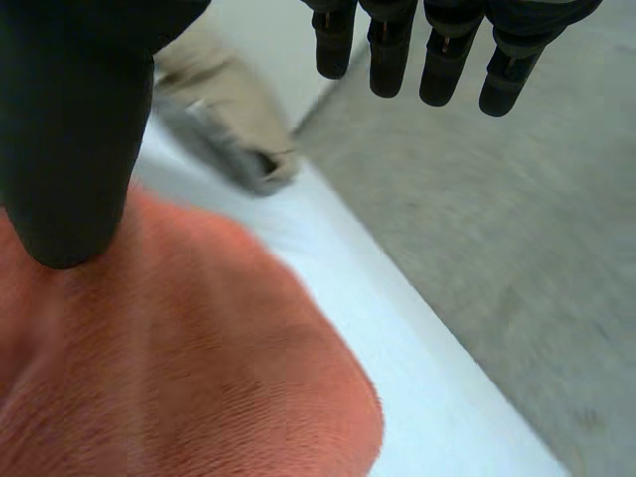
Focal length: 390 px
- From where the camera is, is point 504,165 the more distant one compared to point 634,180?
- Yes.
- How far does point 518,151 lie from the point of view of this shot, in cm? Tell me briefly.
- Point 518,151 has a depth from the camera of 64.8 centimetres.
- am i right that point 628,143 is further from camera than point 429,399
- Yes.
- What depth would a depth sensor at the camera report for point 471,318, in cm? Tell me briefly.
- Point 471,318 is at a depth of 64.4 centimetres.
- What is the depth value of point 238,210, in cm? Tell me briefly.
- Along the camera's viewing axis, point 238,210 is 44.0 centimetres out.
